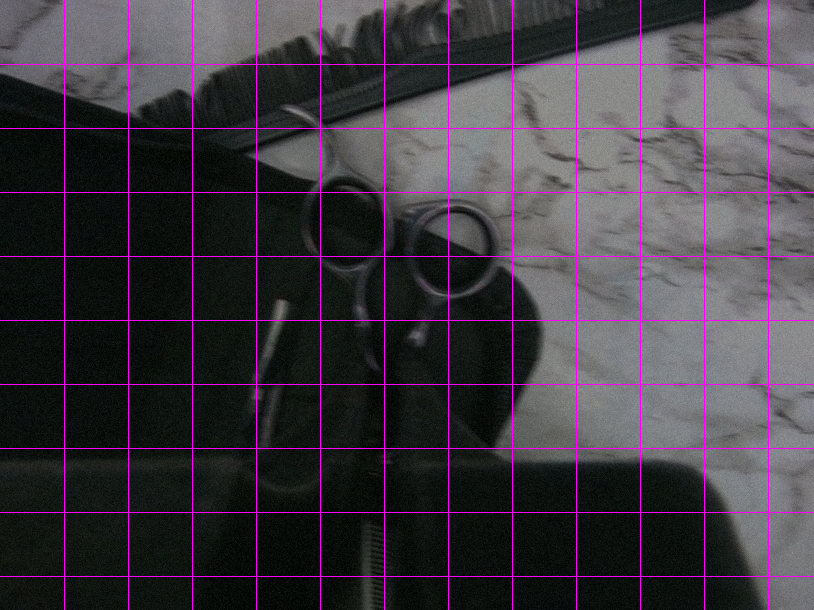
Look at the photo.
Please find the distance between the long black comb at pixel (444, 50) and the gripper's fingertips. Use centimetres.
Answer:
9.1 centimeters
